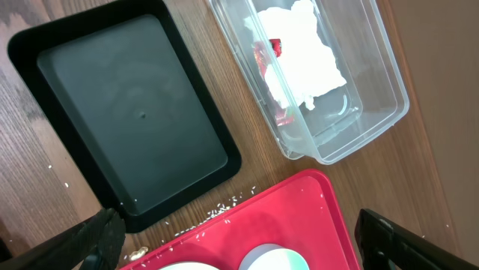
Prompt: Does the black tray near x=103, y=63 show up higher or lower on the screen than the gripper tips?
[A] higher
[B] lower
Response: [A]

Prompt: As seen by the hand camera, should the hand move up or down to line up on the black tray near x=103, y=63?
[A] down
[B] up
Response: [B]

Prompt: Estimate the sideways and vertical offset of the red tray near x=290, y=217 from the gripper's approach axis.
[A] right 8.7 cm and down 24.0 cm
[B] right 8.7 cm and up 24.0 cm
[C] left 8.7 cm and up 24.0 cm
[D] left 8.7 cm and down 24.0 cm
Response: [A]

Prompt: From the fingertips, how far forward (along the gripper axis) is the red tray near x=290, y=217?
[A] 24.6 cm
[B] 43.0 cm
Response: [A]

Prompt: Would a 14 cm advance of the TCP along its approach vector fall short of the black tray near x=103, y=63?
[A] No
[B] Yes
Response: [B]

